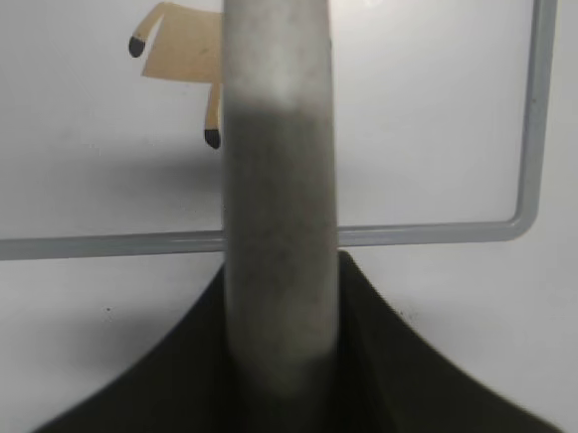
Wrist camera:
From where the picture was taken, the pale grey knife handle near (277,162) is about 0.08 m away.
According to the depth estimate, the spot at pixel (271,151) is 0.08 m from the camera.
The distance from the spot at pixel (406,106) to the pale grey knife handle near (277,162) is 0.11 m.
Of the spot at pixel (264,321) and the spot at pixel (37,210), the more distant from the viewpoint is the spot at pixel (37,210).
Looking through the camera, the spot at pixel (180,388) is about 0.07 m away.
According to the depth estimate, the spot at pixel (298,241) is 0.08 m from the camera.
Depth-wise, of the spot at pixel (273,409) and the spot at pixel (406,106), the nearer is the spot at pixel (273,409).
